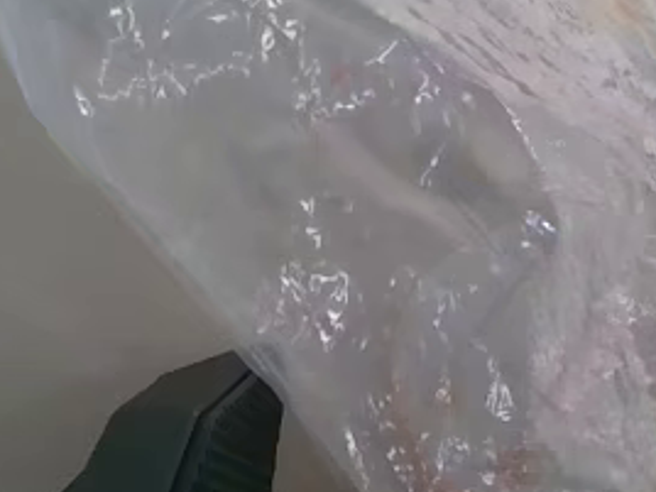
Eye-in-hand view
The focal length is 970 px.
**Question:** How far is the spot at pixel (603, 456) from where the picture was taken?
A. 21 centimeters
B. 40 centimeters
C. 11 centimeters
D. 6 centimeters
**Answer:** C

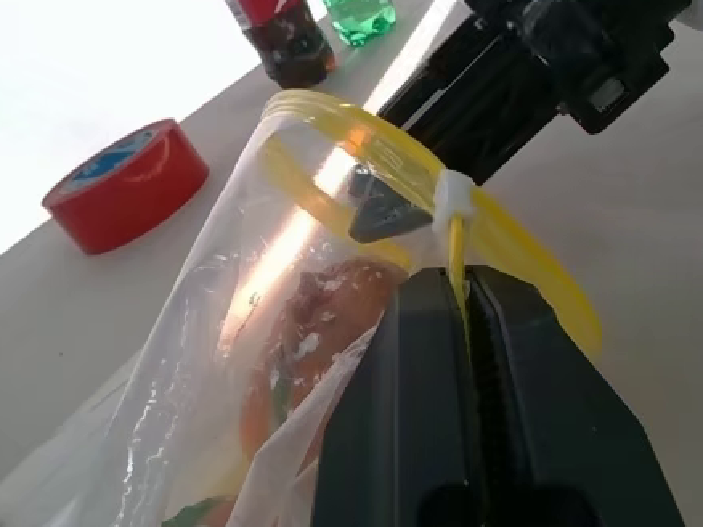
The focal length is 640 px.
**Question:** How far is the spot at pixel (589, 71) from where the picture was taken?
A. 122 centimeters
B. 60 centimeters
C. 30 centimeters
D. 15 centimeters
**Answer:** D

